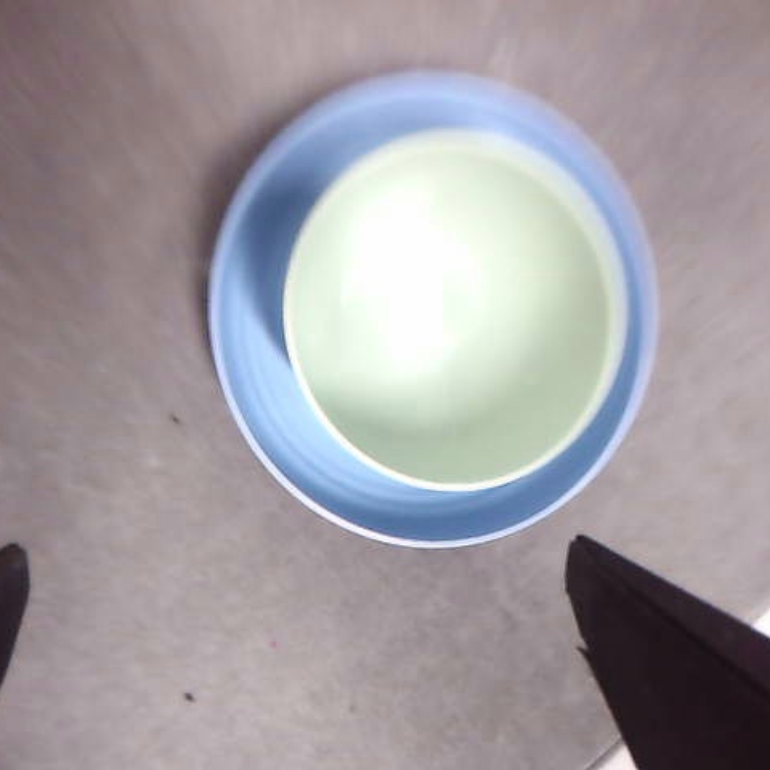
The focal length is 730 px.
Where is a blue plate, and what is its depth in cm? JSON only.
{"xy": [379, 111], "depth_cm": 33.0}
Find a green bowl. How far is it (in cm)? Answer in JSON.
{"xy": [454, 312], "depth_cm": 34.2}
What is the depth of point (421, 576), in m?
0.35
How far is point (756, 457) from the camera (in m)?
0.38
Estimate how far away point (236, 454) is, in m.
0.34
